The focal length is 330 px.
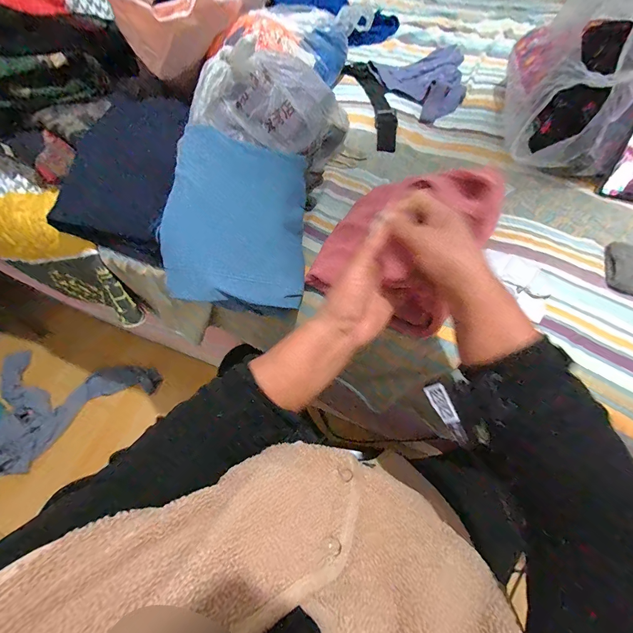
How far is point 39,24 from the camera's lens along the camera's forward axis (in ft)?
2.34

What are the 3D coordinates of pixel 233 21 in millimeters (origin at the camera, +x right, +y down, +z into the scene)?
(-174, -621, 694)

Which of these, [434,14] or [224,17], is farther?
[434,14]

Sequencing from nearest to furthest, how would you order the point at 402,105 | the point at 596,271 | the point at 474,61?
the point at 596,271 < the point at 402,105 < the point at 474,61

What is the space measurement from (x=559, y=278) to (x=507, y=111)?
0.44m

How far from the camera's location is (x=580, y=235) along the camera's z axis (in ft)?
1.73

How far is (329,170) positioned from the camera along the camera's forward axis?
625 mm

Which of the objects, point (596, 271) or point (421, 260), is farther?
point (596, 271)

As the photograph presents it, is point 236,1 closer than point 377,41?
Yes

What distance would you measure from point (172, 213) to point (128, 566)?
416 millimetres

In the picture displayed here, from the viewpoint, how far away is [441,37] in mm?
965

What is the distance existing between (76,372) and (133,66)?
55.18 inches

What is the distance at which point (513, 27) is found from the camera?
3.133 feet

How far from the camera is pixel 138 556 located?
0.643ft

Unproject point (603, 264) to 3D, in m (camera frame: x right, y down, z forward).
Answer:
(0.426, -0.077, 0.489)

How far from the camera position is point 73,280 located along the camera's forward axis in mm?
755

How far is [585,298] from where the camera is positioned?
0.46 m

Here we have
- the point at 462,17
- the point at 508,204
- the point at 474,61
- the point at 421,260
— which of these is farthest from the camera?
the point at 462,17

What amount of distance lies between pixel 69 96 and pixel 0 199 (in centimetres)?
25.5

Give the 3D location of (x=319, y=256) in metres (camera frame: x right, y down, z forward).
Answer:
(0.004, -0.088, 0.486)

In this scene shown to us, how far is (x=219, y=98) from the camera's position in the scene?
1.850 ft

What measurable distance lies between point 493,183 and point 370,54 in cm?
73.2

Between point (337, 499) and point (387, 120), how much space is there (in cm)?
74.3
